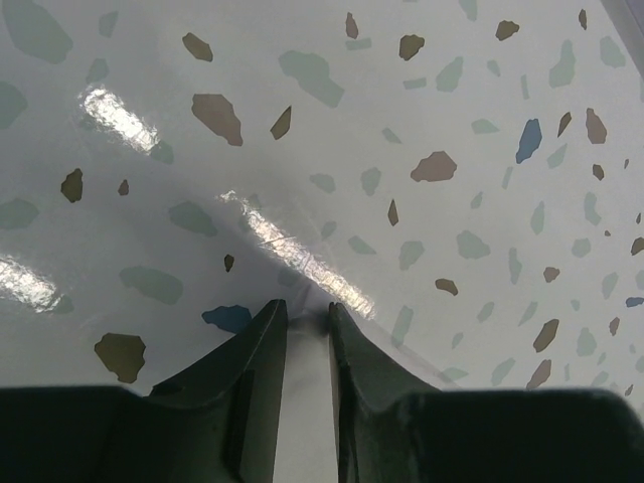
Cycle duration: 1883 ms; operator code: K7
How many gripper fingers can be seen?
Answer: Two fingers.
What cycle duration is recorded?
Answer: The recorded cycle duration is 1883 ms.
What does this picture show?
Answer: It shows a shiny, pale surface scattered with brown, grey-green and blue flecks, with the black tips of a gripper at the bottom.
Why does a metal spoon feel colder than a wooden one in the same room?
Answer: Metal conducts heat away from your hand faster than wood does.
From where this photo was taken, how far away is the surface at x=494, y=215?
Answer: The surface at x=494, y=215 sits about 0.182 m away.
Can you measure the point located at x=302, y=300 to the surface at x=490, y=133?
Answer: My estimate is 0.110 m.
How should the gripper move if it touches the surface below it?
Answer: Slowly and lightly, without scraping.
camera to the point located at x=302, y=300 distance pls
Answer: Depth: 0.155 m.
